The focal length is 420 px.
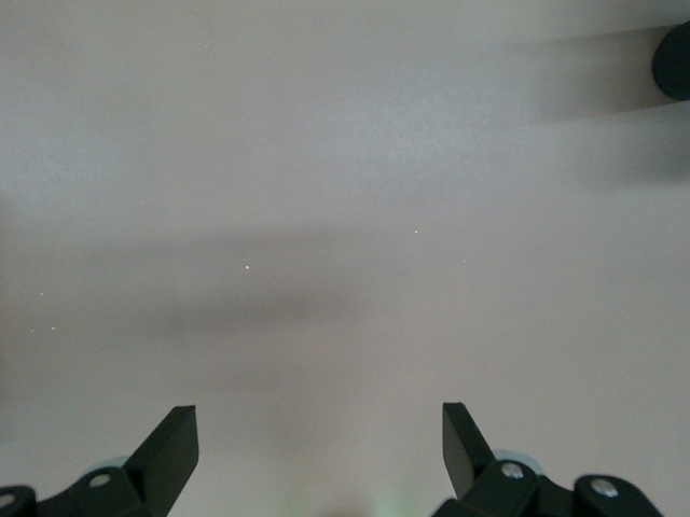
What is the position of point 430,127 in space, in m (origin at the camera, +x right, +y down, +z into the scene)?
(0.111, -0.178, 0.558)

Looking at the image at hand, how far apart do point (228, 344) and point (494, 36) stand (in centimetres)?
56.2

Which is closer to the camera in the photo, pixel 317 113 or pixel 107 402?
pixel 317 113

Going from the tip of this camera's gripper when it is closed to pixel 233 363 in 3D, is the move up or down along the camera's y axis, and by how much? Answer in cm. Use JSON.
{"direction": "down", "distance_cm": 9.6}

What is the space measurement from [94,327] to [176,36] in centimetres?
43.1

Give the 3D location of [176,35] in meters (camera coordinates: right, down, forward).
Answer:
(-0.223, -0.293, 0.537)

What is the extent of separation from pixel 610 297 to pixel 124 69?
74.6 centimetres

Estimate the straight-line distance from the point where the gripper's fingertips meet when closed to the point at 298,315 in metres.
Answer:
0.45

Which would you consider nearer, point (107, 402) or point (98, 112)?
point (98, 112)

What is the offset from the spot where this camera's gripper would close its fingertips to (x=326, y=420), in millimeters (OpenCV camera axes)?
(-23, 190, 483)

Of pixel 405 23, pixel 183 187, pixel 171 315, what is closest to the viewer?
pixel 405 23

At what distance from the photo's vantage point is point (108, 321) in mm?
617

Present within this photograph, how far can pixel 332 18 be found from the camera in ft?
1.75

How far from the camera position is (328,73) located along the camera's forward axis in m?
0.55

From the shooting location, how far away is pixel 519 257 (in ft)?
1.94

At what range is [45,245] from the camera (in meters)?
0.59

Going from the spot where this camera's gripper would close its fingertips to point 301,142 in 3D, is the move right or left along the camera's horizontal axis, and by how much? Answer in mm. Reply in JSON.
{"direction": "left", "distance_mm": 52}

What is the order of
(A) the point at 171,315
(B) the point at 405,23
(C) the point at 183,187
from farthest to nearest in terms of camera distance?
(A) the point at 171,315 → (C) the point at 183,187 → (B) the point at 405,23

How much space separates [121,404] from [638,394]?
799 millimetres

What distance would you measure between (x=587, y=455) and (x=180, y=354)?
25.73 inches

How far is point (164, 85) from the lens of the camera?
0.55 m

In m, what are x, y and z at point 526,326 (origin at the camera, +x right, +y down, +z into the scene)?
(0.264, 0.098, 0.613)

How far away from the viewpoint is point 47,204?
0.58m

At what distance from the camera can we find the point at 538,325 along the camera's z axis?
61.2 centimetres

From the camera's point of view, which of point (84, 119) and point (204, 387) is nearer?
point (84, 119)

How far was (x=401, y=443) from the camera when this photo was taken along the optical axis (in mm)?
654

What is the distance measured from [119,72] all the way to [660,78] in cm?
70.8
